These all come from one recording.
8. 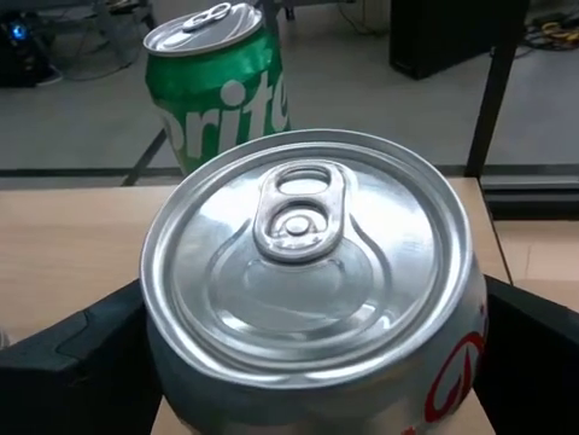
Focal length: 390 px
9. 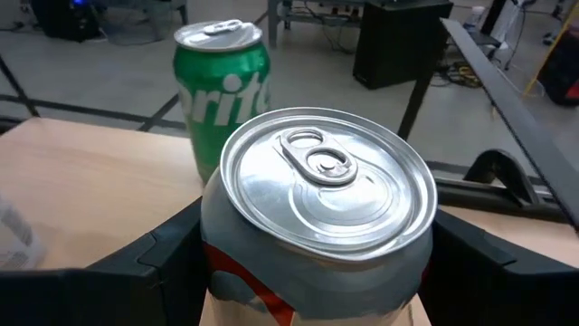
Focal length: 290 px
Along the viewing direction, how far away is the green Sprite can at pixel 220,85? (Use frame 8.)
~0.17 metres.
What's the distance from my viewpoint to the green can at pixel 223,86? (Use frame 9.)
~0.18 metres.
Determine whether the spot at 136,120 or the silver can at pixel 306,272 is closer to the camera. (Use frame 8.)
The silver can at pixel 306,272.
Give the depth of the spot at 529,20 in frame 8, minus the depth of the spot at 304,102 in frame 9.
0.33 metres.
